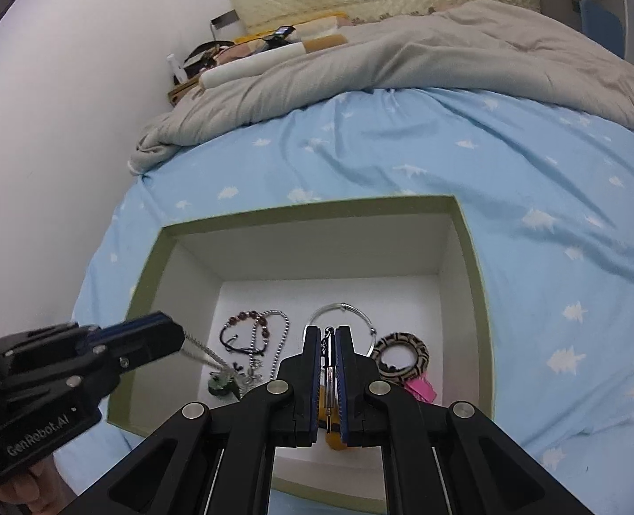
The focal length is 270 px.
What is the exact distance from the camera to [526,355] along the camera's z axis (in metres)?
0.172

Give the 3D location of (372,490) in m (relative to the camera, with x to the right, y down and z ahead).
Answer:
(0.042, 0.183, 0.152)

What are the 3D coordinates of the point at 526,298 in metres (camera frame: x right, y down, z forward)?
(0.195, 0.037, 0.197)

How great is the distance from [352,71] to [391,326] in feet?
1.560

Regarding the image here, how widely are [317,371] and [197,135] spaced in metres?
0.631

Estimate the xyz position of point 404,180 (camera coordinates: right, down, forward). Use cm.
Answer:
(10.2, -9.1, 30.0)

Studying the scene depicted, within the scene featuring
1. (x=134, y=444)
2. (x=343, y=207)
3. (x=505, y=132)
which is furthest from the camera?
(x=505, y=132)

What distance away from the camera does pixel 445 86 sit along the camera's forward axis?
1.342 feet

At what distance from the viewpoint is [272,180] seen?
1.274 feet

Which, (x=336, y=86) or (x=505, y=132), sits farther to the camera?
(x=336, y=86)

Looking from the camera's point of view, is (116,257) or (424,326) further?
(116,257)

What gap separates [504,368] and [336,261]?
7.00 inches

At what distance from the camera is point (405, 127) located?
0.369 m

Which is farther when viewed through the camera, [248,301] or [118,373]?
[248,301]

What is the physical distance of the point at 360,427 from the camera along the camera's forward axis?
0.215 ft

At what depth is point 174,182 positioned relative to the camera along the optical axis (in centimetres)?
49.9

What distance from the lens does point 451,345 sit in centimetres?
17.6

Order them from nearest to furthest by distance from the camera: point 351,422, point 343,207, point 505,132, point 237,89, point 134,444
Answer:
1. point 351,422
2. point 343,207
3. point 134,444
4. point 505,132
5. point 237,89

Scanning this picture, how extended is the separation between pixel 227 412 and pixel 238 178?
0.408 m

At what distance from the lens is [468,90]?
395 millimetres

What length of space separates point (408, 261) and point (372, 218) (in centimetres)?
6.6

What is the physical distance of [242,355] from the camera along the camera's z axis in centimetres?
25.3

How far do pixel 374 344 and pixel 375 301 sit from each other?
0.042m
